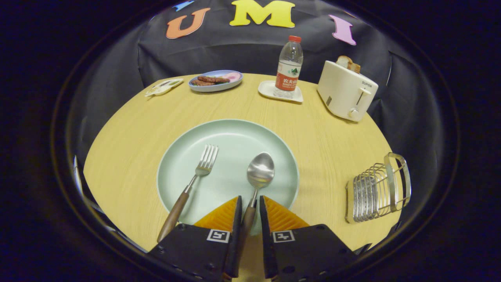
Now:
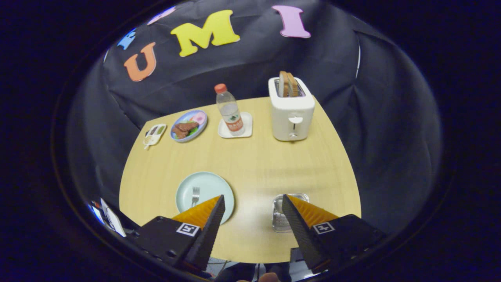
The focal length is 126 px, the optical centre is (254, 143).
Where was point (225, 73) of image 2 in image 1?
[268, 50]
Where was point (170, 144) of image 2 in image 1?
[182, 95]
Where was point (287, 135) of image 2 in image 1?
[348, 109]
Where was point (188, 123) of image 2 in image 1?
[217, 77]
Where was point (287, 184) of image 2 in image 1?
[354, 162]
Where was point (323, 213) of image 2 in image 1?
on the gripper
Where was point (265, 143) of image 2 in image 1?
[318, 114]
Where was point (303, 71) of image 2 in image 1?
hidden
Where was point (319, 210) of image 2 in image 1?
on the gripper
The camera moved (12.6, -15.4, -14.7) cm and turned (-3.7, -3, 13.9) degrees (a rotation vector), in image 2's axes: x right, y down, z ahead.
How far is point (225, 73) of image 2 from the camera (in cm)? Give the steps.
In image 1: (268, 50)
Lens distortion: too large to triangulate
Estimated depth: about 57.7 cm
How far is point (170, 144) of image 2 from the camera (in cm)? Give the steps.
In image 1: (182, 95)
Lens distortion: too large to triangulate
Estimated depth: about 50.2 cm
